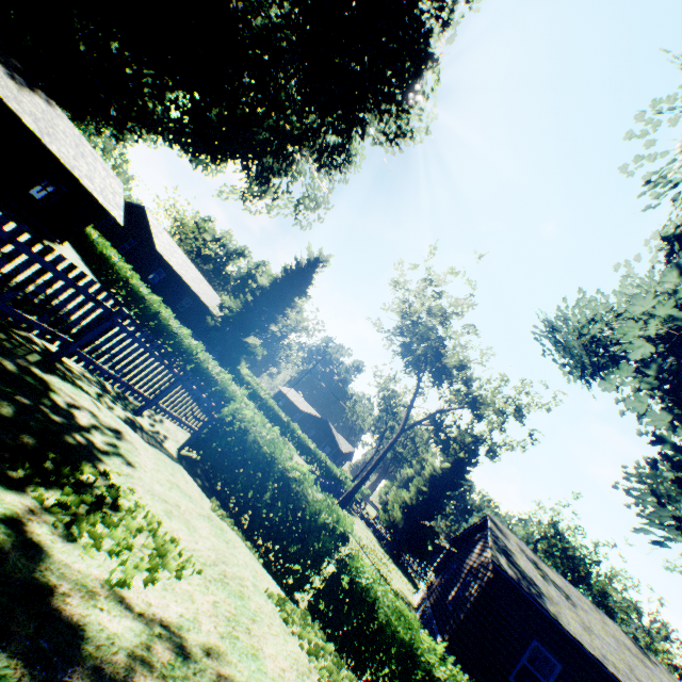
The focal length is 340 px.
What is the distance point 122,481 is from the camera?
373cm

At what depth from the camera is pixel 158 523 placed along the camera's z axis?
3559 mm

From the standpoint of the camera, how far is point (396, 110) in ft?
49.0

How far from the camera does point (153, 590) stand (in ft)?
8.27

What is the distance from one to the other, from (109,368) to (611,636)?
66.8ft

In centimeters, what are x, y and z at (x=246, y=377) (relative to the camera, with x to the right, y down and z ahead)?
(-1315, 512, 4753)

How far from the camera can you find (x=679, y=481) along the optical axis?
8.98m

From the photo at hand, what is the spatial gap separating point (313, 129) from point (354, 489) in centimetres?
2444

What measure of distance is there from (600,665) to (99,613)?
15793 millimetres

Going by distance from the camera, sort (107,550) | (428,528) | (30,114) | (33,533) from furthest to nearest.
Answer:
(428,528), (30,114), (107,550), (33,533)

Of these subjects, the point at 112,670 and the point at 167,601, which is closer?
the point at 112,670

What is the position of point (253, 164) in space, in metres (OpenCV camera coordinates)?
(-5.35, -10.72, 20.73)

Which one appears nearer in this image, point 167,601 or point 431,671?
point 167,601

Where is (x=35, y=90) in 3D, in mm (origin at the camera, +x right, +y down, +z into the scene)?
(-17794, -14627, 19875)

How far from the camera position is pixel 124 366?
22.5 feet

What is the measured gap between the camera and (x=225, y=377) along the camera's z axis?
18.9 metres

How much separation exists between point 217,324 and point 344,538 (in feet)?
119

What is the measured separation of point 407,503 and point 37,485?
126ft

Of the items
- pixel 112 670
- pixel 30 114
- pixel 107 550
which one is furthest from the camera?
pixel 30 114

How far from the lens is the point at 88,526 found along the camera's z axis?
2.57 m

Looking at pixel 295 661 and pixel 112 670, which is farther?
pixel 295 661

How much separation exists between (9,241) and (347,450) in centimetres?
7140

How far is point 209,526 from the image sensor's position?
5.09 m
